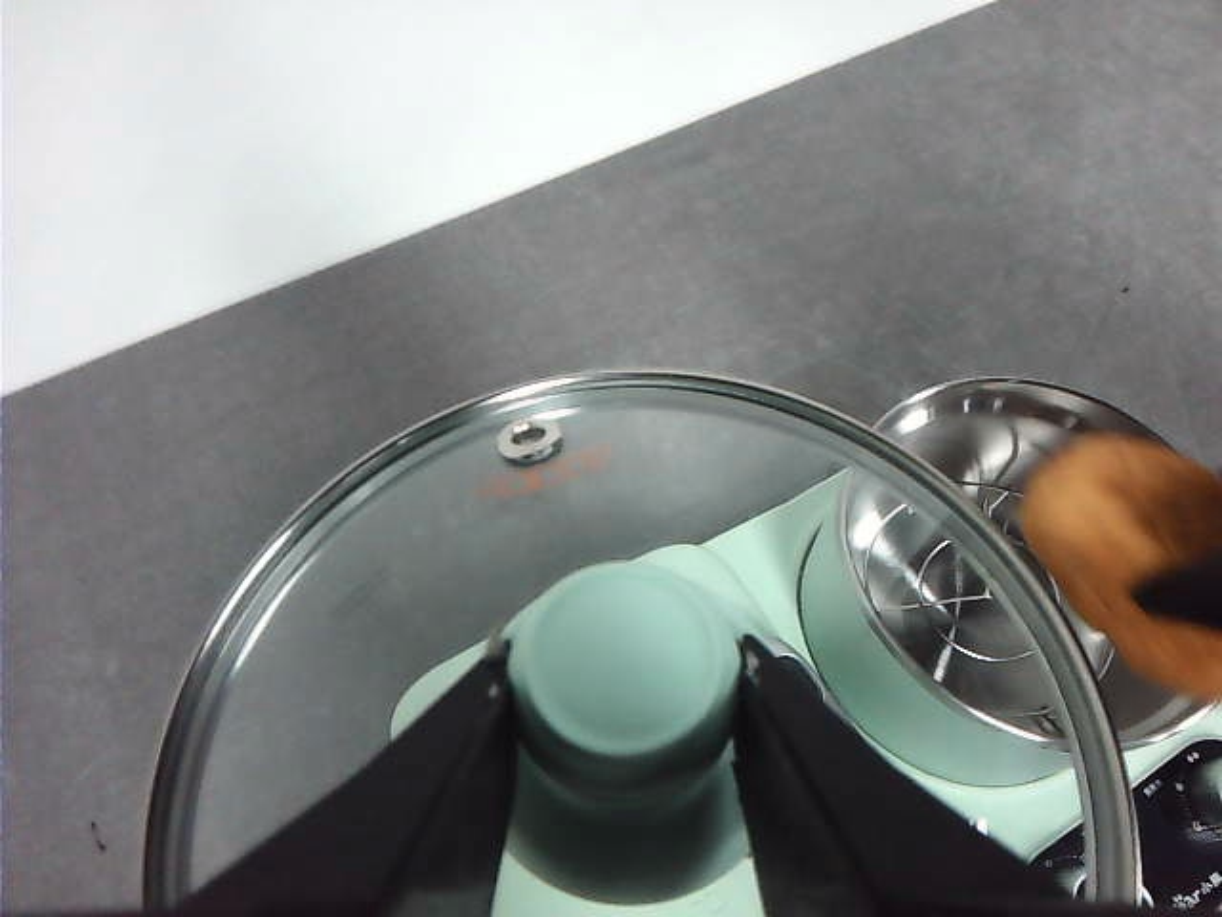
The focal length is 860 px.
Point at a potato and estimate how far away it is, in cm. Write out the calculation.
Position in the image: (1127, 545)
Endpoints: (1120, 434), (1120, 652)
Size in the image = 652 - 434 = 218 px
Real size: about 7.9 cm
Distance from the camera = focal length * real size / size in the image = 860 * 7.9 / 218 = 31.2 cm
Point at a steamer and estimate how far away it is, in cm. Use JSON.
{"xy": [955, 595], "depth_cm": 37.0}
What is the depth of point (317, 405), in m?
0.531
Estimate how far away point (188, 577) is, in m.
0.474
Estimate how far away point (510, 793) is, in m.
0.110
